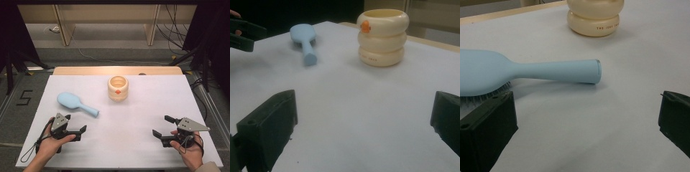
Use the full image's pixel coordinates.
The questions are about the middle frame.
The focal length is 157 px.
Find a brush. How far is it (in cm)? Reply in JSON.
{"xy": [304, 41], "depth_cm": 40.6}
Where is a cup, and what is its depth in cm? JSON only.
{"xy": [382, 36], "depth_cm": 29.6}
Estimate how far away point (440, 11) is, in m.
1.43
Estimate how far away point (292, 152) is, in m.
0.19
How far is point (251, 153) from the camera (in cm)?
6.0
